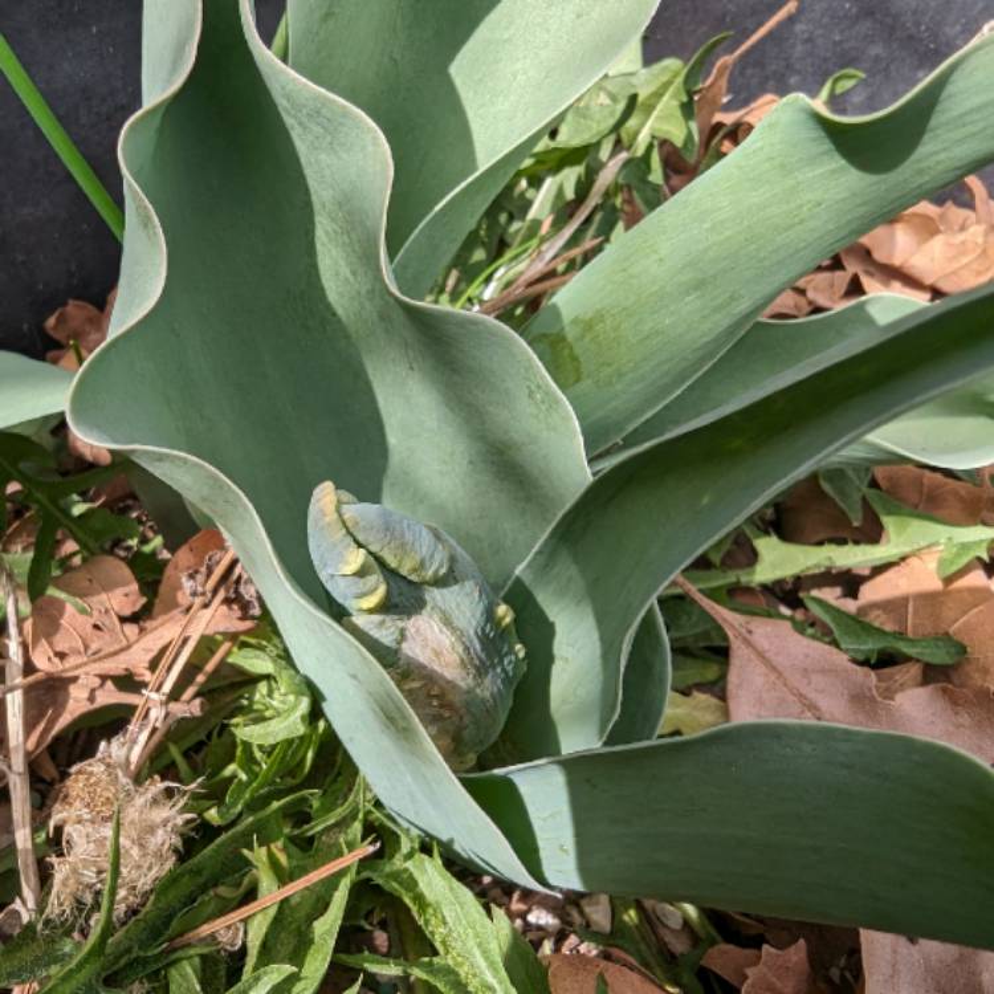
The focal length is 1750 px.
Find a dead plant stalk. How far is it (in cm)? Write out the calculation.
Location: (175, 660)
Opposite edges: (130, 769), (231, 549)
Size in pixels = √((231 - 130)² + (769 - 549)²) = 242 px
Real size ≈ 6.8 cm
Distance from the camera = focal length × real size / size in pixels = 1750 × 6.8 / 242 = 49.2 cm
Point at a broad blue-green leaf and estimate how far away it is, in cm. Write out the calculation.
Location: (772, 363)
Opposite edges: (607, 459), (907, 297)
Size in pixels = √((907 - 607)² + (459 - 297)²) = 341 px
Real size ≈ 9.7 cm
Distance from the camera = focal length × real size / size in pixels = 1750 × 9.7 / 341 = 49.8 cm
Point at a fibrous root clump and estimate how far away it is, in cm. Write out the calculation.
Location: (96, 828)
Opposite edges: (80, 919), (126, 742)
Size in pixels = √((126 - 80)² + (919 - 742)²) = 183 px
Real size ≈ 4.9 cm
Distance from the camera = focal length × real size / size in pixels = 1750 × 4.9 / 183 = 46.9 cm
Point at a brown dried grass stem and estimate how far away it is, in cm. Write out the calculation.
Location: (275, 897)
Opposite edges: (166, 948), (378, 844)
Size in pixels = √((378 - 166)² + (948 - 844)²) = 236 px
Real size ≈ 6.3 cm
Distance from the camera = focal length × real size / size in pixels = 1750 × 6.3 / 236 = 46.7 cm
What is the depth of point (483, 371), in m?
0.417
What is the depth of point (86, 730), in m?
0.539
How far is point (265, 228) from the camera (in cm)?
43.5
